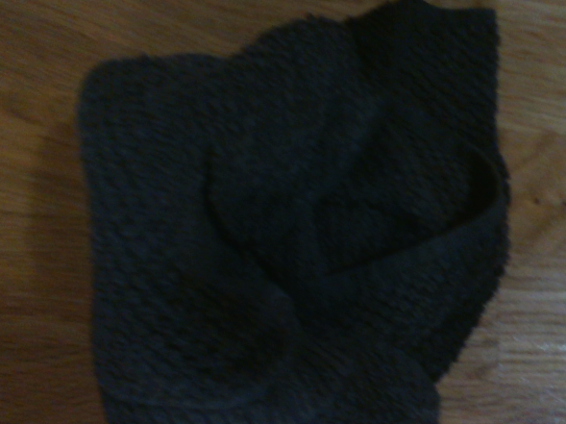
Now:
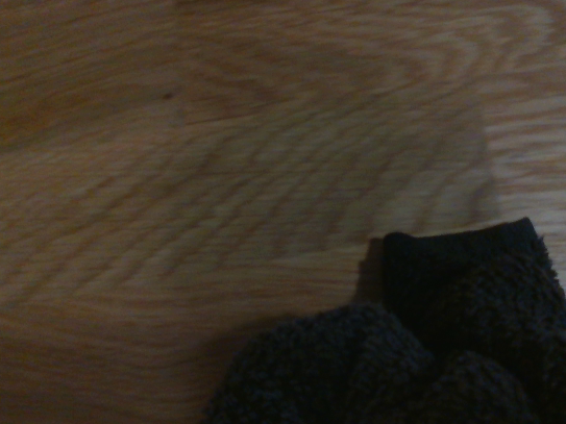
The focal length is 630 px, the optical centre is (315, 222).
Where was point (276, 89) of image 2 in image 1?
out of view
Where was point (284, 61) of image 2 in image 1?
out of view
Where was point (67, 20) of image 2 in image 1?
out of view
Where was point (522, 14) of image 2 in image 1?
out of view
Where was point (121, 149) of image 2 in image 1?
out of view
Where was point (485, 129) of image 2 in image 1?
out of view
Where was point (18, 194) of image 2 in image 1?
out of view
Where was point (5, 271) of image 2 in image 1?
out of view
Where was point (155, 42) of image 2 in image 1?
out of view
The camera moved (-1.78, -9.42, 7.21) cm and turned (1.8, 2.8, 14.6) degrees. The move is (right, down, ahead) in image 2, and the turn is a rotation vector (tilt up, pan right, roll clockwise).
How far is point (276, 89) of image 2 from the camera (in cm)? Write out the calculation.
Same point in image 1: out of view, so can't triangulate
Depth ~ 21.9 cm
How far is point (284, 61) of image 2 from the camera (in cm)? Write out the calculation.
Same point in image 1: out of view, so can't triangulate
Depth ~ 22.1 cm
